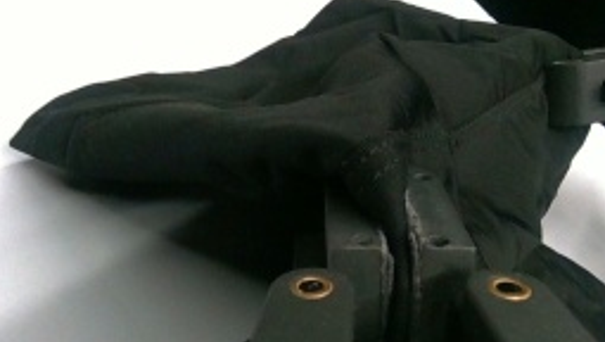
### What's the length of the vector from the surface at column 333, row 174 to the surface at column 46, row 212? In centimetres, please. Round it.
around 9 cm

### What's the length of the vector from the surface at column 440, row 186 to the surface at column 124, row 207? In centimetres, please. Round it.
around 10 cm

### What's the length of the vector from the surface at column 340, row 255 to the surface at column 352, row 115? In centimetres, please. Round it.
around 4 cm

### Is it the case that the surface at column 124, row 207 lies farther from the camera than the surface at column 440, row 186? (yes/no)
yes

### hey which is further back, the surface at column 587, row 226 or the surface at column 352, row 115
the surface at column 587, row 226

